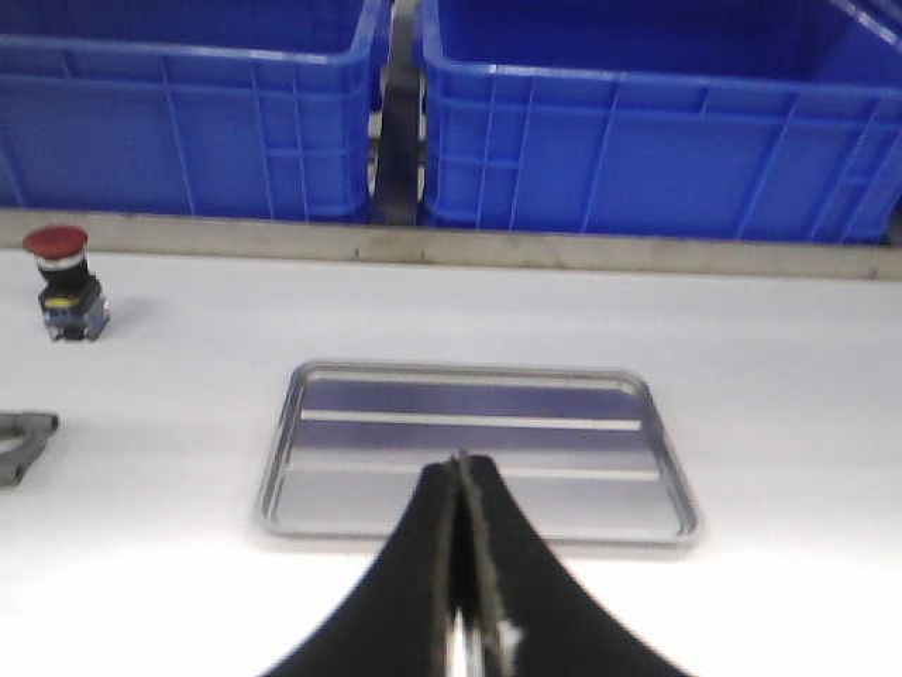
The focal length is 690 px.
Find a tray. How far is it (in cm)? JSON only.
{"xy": [353, 487], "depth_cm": 38.6}
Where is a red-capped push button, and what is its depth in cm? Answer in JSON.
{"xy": [64, 282], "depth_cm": 46.3}
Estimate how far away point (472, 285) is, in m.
0.58
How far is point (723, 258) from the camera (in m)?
0.61
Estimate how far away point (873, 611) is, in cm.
34.5
